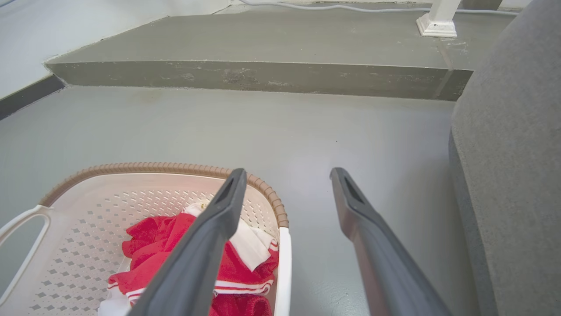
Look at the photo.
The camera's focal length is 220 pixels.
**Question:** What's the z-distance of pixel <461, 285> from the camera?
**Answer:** ~253 millimeters

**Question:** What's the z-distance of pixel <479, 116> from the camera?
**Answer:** ~213 millimeters

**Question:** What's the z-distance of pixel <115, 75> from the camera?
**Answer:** ~562 millimeters

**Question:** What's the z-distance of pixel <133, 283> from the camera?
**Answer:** ~236 millimeters

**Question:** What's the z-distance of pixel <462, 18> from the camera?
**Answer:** ~488 millimeters

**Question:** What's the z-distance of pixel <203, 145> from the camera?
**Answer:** ~433 millimeters

